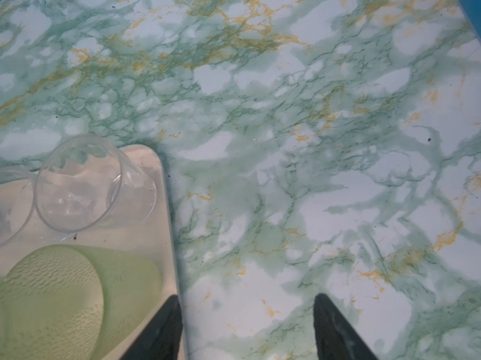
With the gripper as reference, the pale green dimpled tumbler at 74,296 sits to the left.
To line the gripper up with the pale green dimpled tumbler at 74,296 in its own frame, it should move 0.102 m left and 0.039 m down.
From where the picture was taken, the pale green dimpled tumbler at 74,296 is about 0.142 m away.
